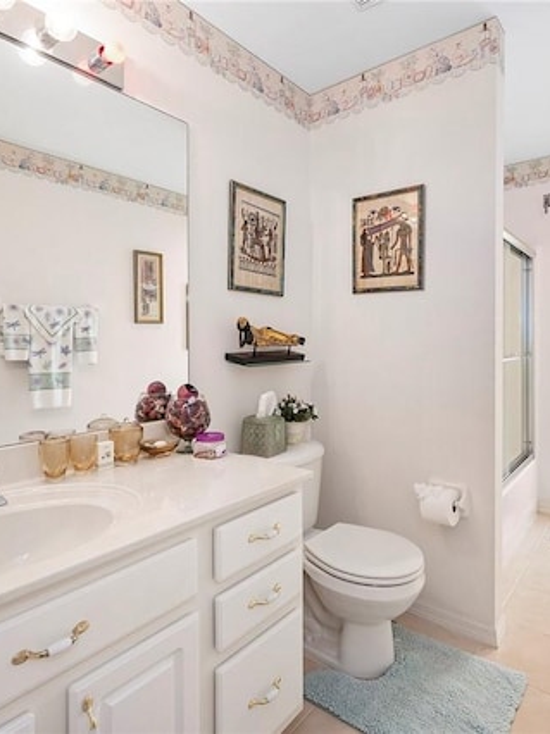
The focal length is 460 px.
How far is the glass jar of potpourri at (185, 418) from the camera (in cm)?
158.7
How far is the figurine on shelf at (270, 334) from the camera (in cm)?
191.6
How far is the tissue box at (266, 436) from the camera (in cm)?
186.0
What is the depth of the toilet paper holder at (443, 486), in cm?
191.6
